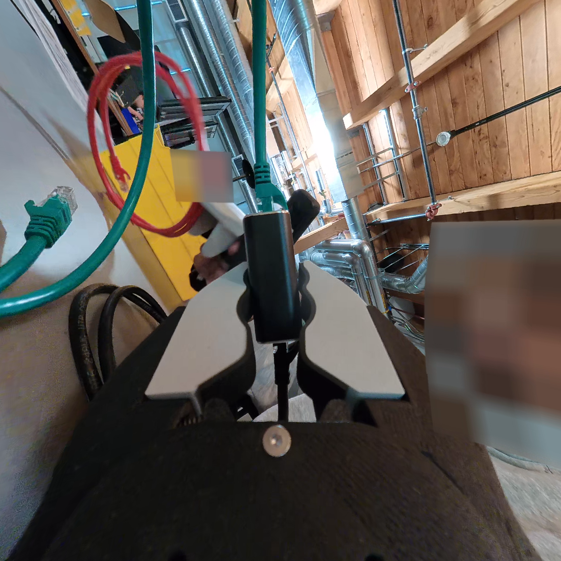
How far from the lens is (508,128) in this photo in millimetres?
1951

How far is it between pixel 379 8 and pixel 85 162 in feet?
11.813

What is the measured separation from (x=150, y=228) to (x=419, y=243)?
11.765 ft

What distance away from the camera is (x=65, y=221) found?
117mm

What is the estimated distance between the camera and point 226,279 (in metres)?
0.109

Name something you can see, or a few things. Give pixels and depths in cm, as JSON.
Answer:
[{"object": "black switch", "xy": [271, 274], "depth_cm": 10.3}]

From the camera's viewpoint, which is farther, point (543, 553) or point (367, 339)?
point (543, 553)

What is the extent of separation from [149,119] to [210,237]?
11.3 cm

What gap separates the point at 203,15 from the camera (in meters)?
4.387

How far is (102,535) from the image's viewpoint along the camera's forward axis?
0.126 feet

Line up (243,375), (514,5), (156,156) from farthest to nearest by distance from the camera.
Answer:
(514,5) > (156,156) > (243,375)

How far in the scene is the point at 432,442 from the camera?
5.3 cm

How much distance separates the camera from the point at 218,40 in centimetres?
430.8

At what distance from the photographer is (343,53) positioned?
2.974m

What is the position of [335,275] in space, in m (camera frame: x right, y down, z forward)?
(0.942, -0.087, 4.005)

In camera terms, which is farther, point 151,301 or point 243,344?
point 151,301

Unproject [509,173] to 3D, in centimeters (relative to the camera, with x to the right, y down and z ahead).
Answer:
(201.8, -93.9, 207.4)

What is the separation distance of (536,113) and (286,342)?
9.378ft
